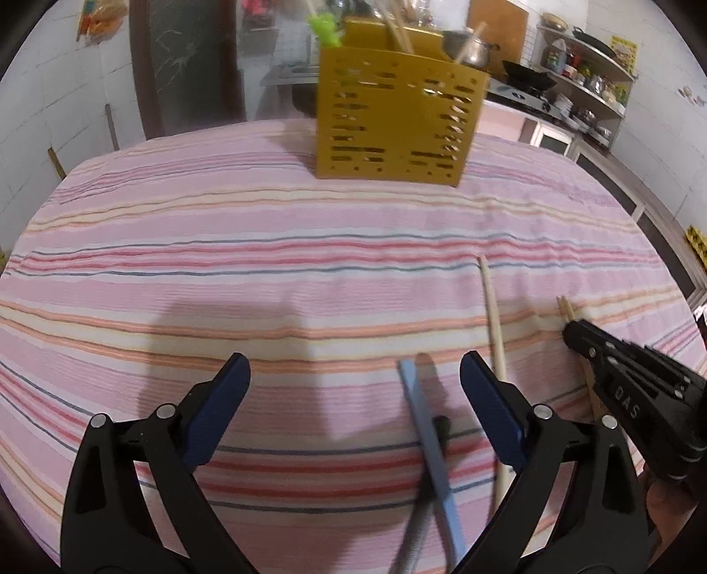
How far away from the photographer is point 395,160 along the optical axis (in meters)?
0.243

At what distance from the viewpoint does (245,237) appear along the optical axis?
188 millimetres

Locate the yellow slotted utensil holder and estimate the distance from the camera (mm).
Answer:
(397, 118), 210 mm

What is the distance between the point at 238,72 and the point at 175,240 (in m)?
1.419

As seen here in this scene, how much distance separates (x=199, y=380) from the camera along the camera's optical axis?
0.392ft

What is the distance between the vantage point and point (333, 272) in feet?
0.570

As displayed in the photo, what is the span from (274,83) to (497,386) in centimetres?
97.4

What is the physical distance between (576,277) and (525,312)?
0.313 ft

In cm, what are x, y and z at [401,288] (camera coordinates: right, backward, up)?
(3.0, -16.9, -0.4)

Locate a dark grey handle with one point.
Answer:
[420, 530]

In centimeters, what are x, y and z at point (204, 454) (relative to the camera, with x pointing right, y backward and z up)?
(-4.7, -6.4, -5.4)

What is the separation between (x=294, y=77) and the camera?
70.8 centimetres

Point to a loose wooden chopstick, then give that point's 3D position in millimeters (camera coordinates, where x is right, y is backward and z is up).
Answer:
(493, 318), at (90, -158, -24)

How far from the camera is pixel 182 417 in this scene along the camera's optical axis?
64mm

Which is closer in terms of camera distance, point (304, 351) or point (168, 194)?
point (304, 351)

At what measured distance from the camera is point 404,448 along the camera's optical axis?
10.9 cm

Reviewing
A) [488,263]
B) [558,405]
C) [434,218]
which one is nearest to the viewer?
[558,405]

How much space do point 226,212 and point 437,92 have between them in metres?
0.209

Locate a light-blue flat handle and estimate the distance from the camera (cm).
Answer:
(426, 424), 11.5 cm

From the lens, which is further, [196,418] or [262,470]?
[262,470]

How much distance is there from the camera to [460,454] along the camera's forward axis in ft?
0.348
